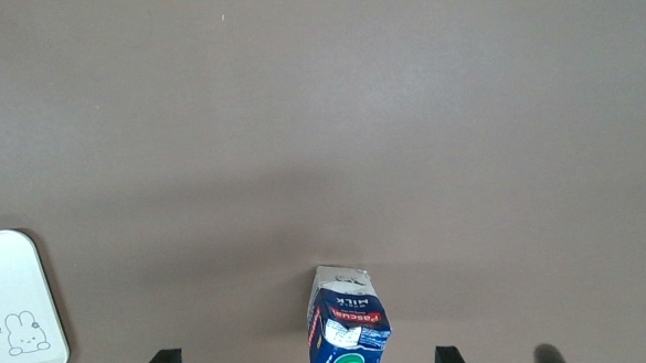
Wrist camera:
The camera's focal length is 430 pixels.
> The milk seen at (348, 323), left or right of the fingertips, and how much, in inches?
right by 1.0in
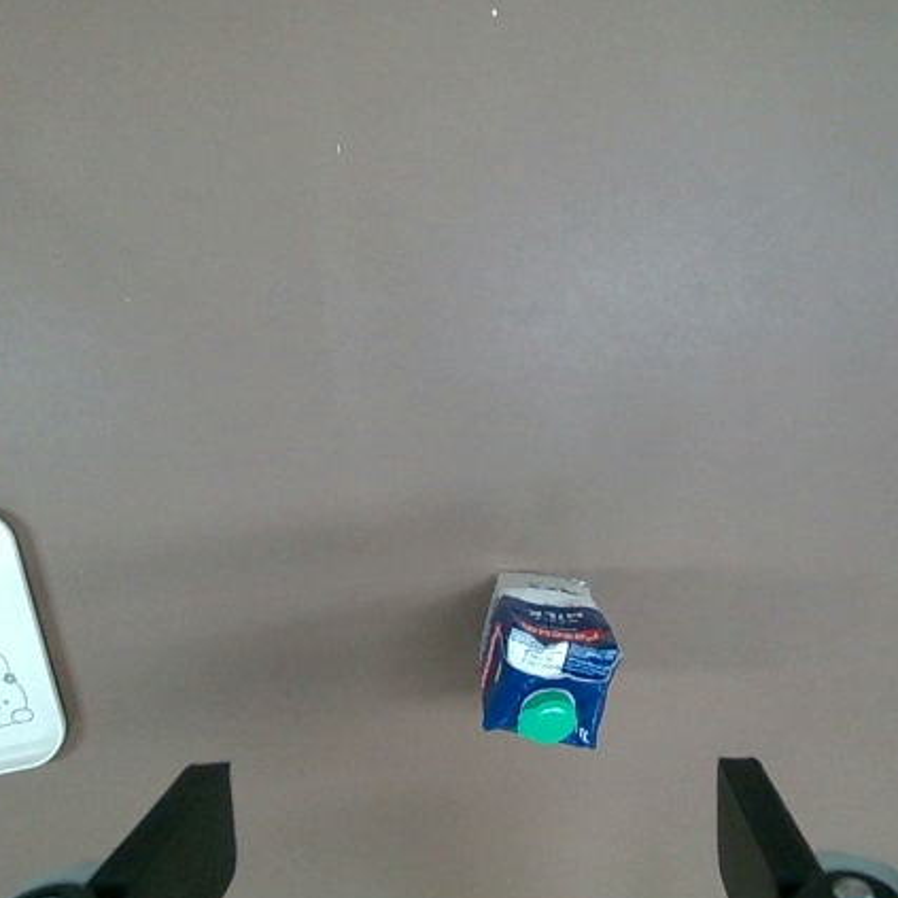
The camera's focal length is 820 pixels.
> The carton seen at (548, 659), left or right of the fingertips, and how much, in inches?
right by 1.0in
